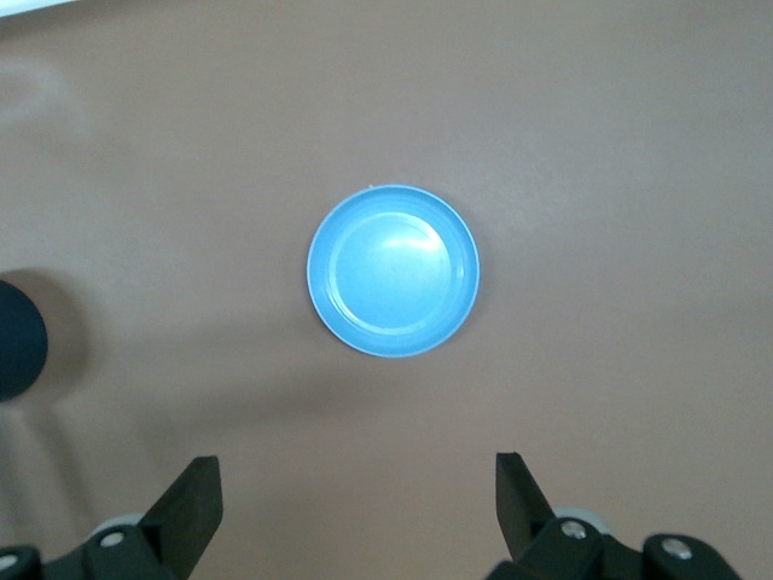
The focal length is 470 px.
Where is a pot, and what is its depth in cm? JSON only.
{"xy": [19, 340], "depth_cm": 52.8}
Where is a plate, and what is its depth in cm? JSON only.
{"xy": [394, 267], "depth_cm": 55.2}
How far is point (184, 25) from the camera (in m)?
0.540
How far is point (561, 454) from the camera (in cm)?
57.2
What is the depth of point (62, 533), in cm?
59.7
